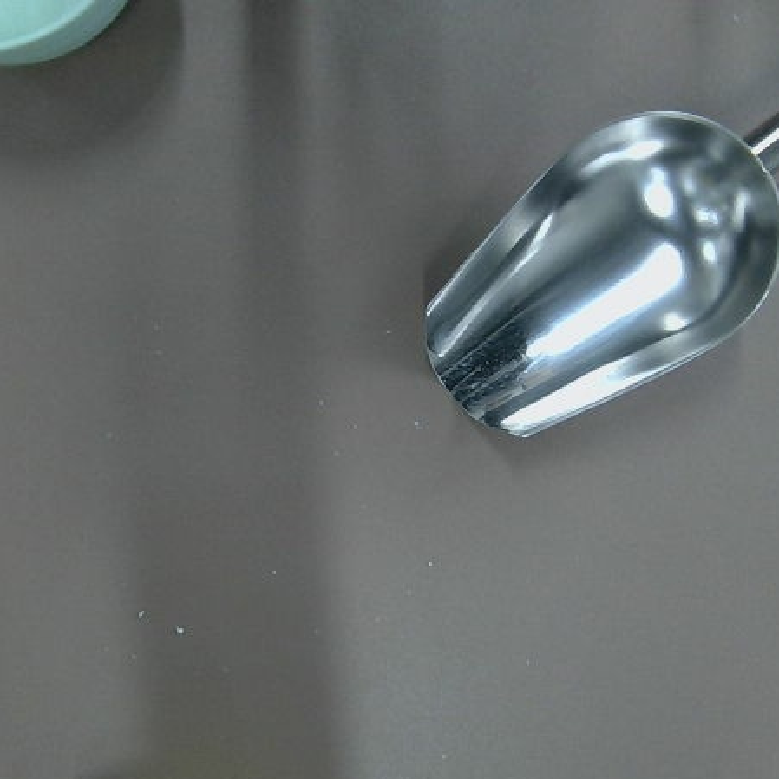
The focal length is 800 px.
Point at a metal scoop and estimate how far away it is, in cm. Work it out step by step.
Position in the image: (611, 271)
Opposite edges: (636, 115), (740, 325)
Size in pixels = sqrt((740 - 636)^2 + (325 - 115)^2) = 234 px
Physical size: about 9.2 cm
Distance = focal length * physical size / size in pixels = 800 * 9.2 / 234 = 31.5 cm
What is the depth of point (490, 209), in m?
0.355
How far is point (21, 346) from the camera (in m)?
0.370
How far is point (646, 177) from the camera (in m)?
0.322
